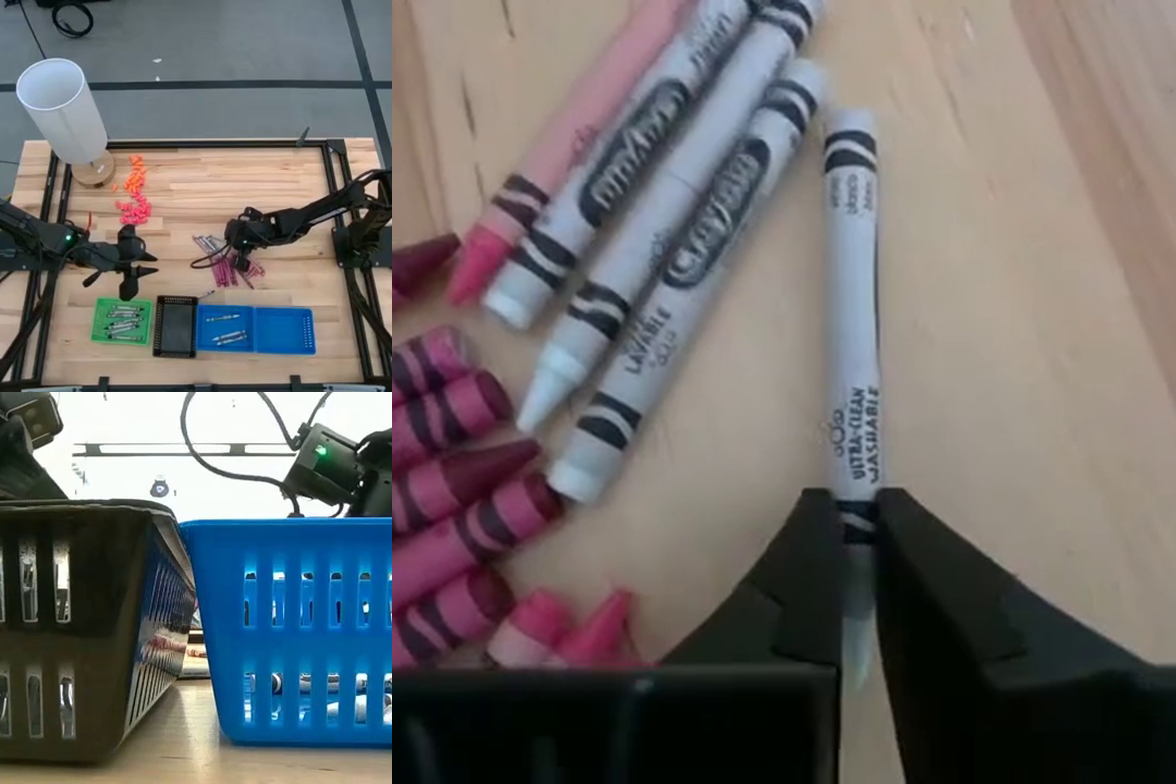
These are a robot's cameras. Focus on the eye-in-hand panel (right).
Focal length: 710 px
<question>Compared with the spot at pixel (939, 240), is the spot at pixel (737, 620) farther from the camera?</question>
<answer>No</answer>
<question>Depth estimate for the crayons at (431, 471), please. Reply in plain English.</question>
<answer>The crayons at (431, 471) sit about 104 millimetres away.</answer>
<question>Is it the spot at pixel (462, 486) or the spot at pixel (395, 39) that's farther from the camera? Reply in plain English.</question>
<answer>I'd go with the spot at pixel (395, 39).</answer>
<question>Quick one: depth of the spot at pixel (793, 447)? Reply in plain English.</question>
<answer>The depth is 112 millimetres.</answer>
<question>distance from camera to the spot at pixel (445, 456)? Reply in plain English.</question>
<answer>Depth: 107 millimetres.</answer>
<question>Camera-to-spot at pixel (799, 225) range? Reply in plain English.</question>
<answer>About 120 millimetres from the camera.</answer>
